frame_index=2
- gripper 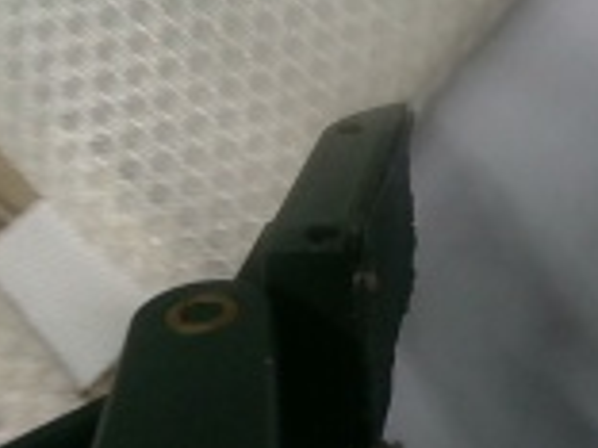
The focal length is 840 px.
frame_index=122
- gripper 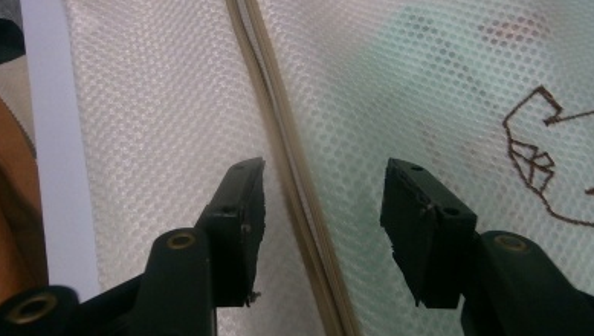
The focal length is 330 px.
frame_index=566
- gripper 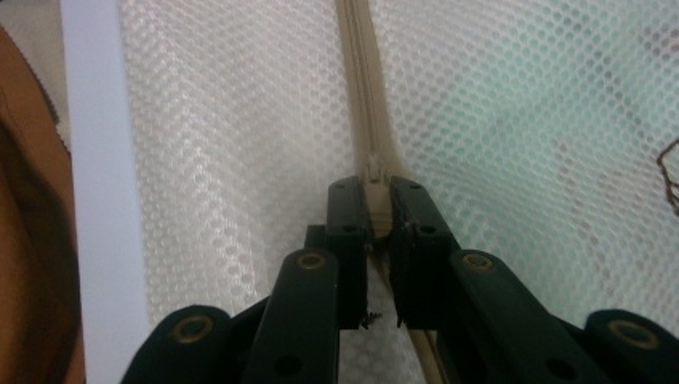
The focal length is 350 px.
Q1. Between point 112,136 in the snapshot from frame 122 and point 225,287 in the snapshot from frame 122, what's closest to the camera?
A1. point 225,287 in the snapshot from frame 122

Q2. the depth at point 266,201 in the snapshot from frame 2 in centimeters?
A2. 10.7 cm

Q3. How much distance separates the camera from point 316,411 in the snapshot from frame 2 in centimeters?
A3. 7.9 cm

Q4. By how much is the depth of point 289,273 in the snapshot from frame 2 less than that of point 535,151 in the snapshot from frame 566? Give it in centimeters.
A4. 5.5 cm

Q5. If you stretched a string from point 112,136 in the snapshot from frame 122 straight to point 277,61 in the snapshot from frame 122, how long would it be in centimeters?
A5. 8.0 cm

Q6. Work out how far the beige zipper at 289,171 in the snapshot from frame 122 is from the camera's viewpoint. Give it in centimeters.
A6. 13.3 cm

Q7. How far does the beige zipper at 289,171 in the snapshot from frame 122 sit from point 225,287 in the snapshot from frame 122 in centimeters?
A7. 6.4 cm

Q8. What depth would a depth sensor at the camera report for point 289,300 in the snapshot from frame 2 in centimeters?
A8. 7.6 cm

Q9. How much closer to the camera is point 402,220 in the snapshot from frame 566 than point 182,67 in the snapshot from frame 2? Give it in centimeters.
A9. 4.8 cm

